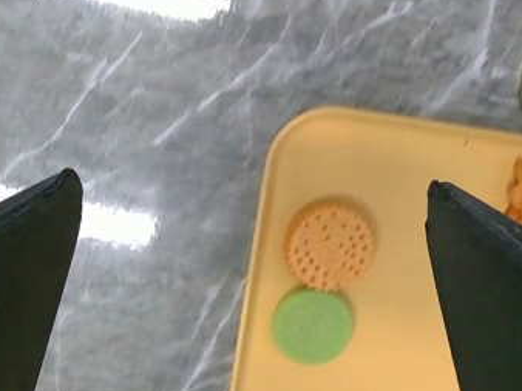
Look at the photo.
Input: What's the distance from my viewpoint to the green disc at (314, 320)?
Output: 328 mm
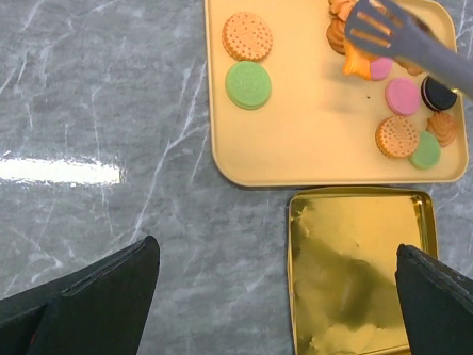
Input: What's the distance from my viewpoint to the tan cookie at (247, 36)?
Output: 395 mm
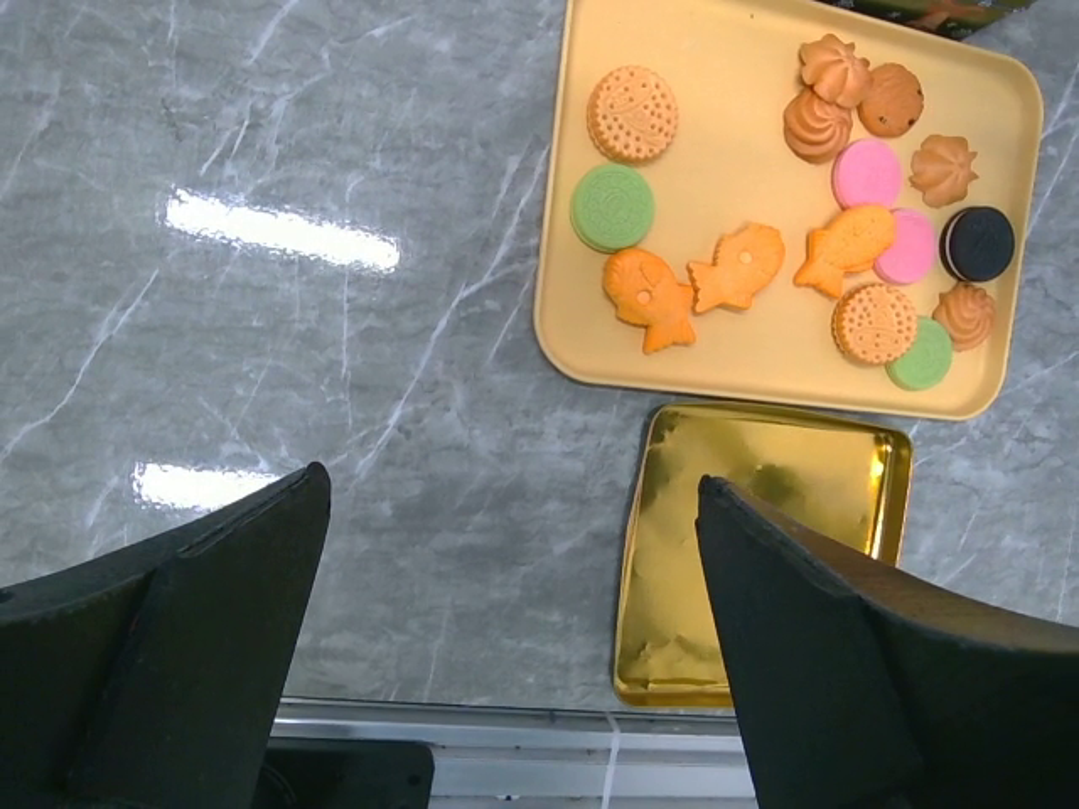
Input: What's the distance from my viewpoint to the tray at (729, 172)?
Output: 365 mm
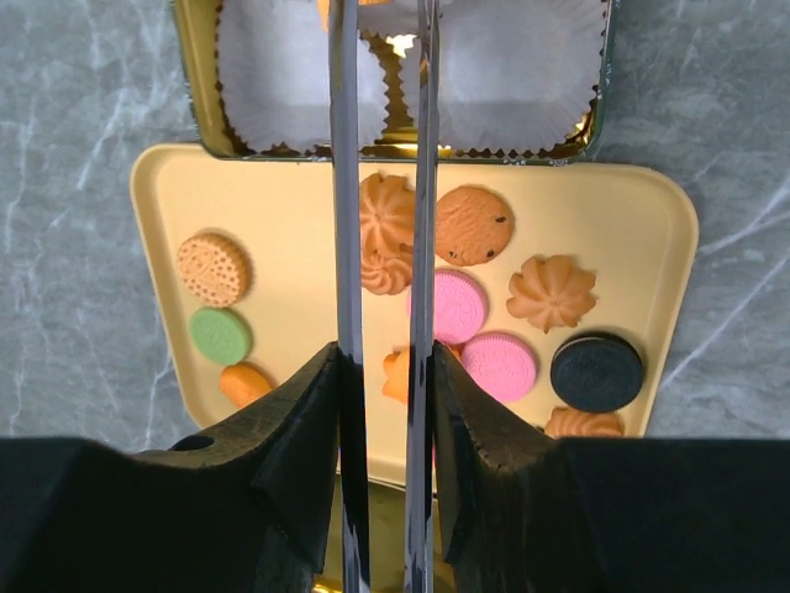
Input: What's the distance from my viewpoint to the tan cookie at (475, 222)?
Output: 241 mm
